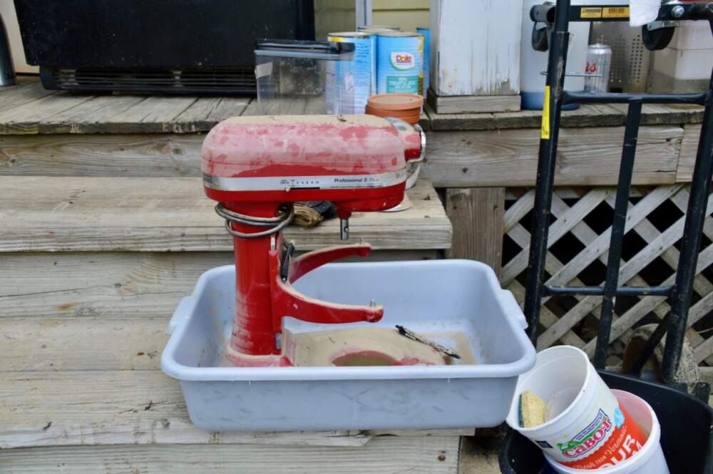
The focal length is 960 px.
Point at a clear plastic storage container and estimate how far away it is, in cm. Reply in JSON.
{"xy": [304, 77], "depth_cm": 214.9}
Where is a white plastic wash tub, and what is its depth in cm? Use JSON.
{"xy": [358, 385], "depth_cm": 141.4}
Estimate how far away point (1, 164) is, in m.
2.019
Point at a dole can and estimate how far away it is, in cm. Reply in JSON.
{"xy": [359, 65], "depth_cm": 192.4}
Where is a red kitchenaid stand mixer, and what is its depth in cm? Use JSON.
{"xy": [271, 194], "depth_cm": 138.8}
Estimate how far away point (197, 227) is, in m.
1.737
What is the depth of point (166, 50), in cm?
216.0
